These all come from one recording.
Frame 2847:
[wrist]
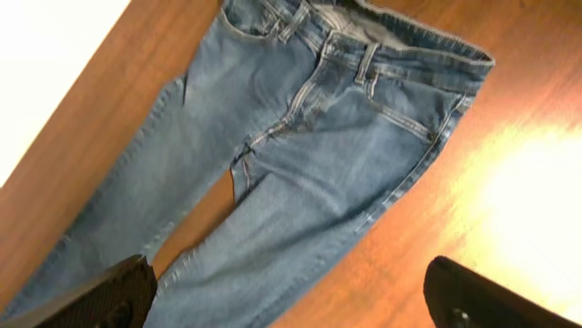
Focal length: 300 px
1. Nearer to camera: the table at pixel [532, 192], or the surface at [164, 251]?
the table at pixel [532, 192]
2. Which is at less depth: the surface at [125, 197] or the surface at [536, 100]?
the surface at [536, 100]
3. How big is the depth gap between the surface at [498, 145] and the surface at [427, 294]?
roughly 29.1 centimeters
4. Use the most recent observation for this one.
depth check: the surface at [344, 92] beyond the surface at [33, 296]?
no
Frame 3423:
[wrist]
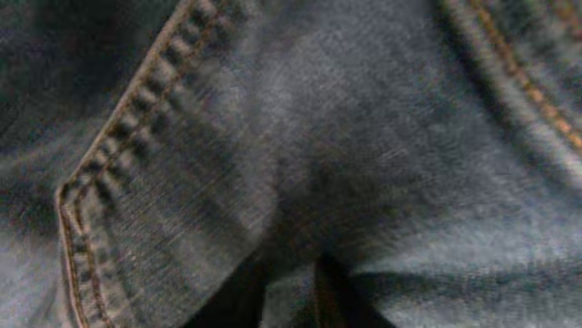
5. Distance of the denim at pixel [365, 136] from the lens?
roughly 8.2 centimeters
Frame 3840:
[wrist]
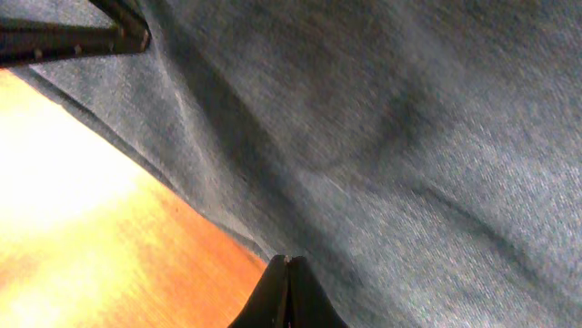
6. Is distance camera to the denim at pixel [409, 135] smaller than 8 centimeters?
no
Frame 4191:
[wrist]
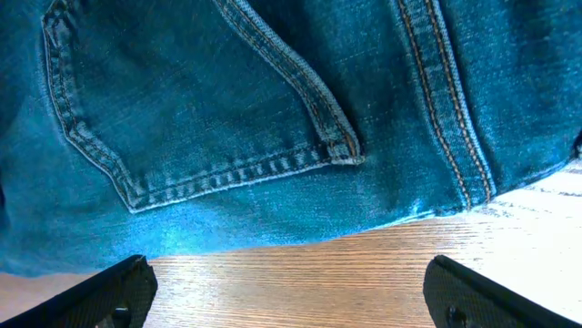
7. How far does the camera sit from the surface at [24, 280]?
roughly 28.0 centimeters
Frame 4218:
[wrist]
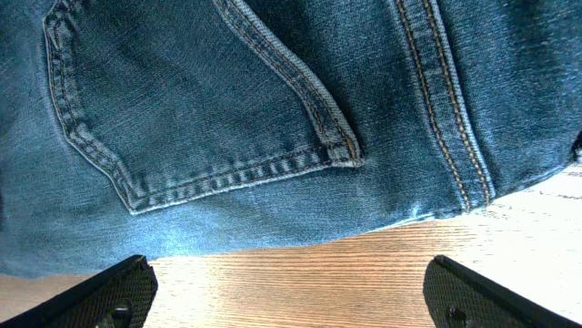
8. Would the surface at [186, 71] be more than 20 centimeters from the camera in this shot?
no
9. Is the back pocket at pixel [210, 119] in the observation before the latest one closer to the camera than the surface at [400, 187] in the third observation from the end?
no
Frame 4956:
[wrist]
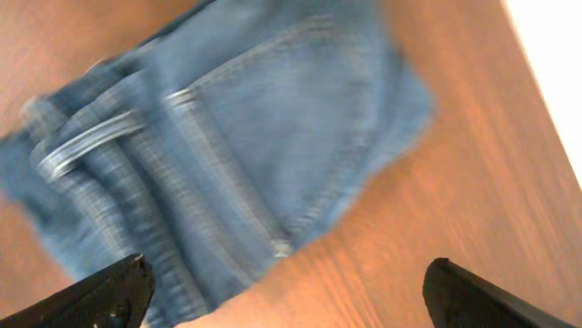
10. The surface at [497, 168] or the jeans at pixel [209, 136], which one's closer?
the jeans at pixel [209, 136]
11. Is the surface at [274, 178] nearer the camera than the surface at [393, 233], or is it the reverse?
the surface at [274, 178]
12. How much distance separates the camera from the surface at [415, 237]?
roughly 36.0 centimeters
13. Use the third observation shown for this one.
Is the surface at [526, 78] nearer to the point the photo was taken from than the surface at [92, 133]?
yes
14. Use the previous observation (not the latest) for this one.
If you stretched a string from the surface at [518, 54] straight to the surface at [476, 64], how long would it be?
roughly 1.3 centimeters
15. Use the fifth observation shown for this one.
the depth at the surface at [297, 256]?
roughly 17.9 centimeters
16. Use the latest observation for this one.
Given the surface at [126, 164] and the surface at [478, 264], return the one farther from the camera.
the surface at [478, 264]
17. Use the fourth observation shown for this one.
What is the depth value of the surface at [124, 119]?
roughly 17.6 centimeters
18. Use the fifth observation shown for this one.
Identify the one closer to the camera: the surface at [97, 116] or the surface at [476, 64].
the surface at [476, 64]
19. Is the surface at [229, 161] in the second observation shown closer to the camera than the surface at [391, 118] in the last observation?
yes
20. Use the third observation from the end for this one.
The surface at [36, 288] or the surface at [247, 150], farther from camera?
the surface at [36, 288]
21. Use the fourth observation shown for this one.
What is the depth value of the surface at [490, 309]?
roughly 6.6 centimeters
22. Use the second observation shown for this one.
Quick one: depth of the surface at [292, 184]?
roughly 9.0 centimeters
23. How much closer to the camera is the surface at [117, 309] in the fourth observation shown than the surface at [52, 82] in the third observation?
10.7 centimeters
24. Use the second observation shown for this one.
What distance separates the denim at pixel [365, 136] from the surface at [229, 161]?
roughly 4.3 centimeters
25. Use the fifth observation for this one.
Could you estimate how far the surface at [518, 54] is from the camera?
roughly 10.0 centimeters
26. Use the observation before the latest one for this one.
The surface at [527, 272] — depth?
roughly 14.2 centimeters
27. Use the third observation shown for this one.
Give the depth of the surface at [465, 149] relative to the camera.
roughly 11.4 centimeters
